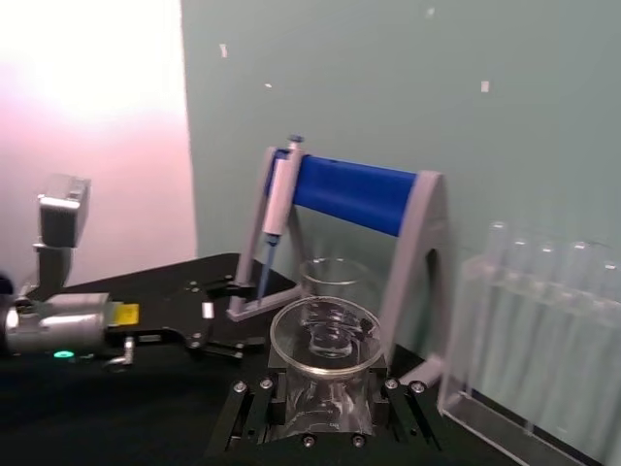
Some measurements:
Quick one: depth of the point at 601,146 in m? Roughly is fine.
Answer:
0.34 m
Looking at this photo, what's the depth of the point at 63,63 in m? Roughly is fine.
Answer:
0.85 m
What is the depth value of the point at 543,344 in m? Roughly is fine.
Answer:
0.40 m
